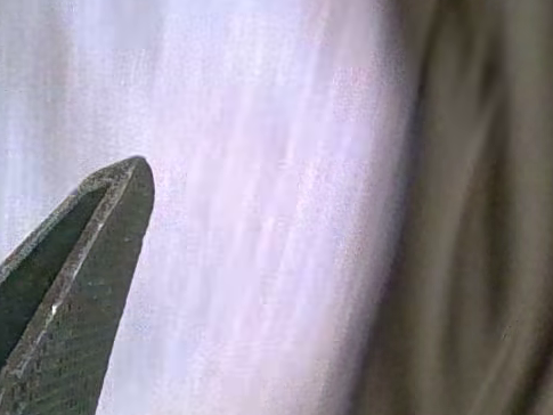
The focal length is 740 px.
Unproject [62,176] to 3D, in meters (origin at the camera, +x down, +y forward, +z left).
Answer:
(-0.007, 0.170, 0.046)

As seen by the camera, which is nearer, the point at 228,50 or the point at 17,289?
the point at 17,289

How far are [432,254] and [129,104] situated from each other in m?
0.076

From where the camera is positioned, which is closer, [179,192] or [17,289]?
[17,289]

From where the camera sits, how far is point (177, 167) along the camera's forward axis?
6.62 inches

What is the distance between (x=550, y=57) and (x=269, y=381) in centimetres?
10.5

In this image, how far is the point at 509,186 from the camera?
6.97 inches

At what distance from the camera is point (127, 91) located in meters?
0.167

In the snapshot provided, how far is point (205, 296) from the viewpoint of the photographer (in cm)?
17.1

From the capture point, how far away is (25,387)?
0.083m

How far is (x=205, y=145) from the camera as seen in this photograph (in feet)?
0.550

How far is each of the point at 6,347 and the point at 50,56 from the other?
3.72 inches

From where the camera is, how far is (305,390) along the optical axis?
0.174 m

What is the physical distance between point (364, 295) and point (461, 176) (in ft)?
0.120

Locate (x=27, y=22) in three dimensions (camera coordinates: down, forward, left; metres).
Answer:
(-0.040, 0.170, 0.053)

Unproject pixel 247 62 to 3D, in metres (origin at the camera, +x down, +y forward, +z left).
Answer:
(-0.032, 0.167, 0.006)

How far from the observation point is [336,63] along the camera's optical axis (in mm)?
169

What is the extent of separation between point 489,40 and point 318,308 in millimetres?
76

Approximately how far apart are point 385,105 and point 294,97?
0.83 inches

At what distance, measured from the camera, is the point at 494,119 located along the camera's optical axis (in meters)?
0.175
